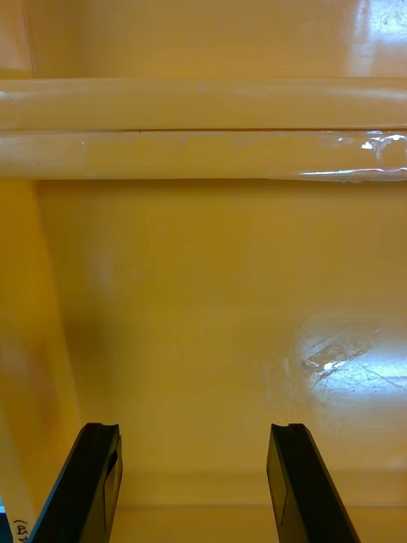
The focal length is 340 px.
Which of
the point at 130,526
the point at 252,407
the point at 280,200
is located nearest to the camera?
the point at 280,200

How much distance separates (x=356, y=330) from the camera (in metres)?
0.21

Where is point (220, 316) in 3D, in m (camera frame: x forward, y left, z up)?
(0.208, -0.015, -0.028)

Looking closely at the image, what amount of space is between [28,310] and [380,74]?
211 millimetres

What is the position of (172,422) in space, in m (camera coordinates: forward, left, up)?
(0.241, 0.017, -0.110)

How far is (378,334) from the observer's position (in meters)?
0.21

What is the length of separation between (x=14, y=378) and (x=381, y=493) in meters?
0.29

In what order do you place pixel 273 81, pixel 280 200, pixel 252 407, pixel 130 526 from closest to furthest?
pixel 273 81 → pixel 280 200 → pixel 252 407 → pixel 130 526

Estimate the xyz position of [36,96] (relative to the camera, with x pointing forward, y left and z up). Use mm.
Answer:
(103, 50, 54)

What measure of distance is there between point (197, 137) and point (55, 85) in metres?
0.05

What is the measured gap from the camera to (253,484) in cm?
26.6

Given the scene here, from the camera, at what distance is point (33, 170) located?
11.2cm

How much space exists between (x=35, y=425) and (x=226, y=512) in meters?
0.18

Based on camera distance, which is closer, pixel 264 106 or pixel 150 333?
pixel 264 106

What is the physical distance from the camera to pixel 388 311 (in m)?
0.21

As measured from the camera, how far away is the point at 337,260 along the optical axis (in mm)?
194

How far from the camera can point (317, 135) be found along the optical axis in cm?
10.8

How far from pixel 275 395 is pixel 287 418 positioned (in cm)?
2.4

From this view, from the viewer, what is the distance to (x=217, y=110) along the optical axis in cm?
10.5

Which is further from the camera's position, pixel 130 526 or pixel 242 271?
pixel 130 526

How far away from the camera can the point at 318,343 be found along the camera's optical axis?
21.5 centimetres

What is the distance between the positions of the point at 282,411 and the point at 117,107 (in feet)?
0.72

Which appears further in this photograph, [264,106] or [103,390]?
[103,390]
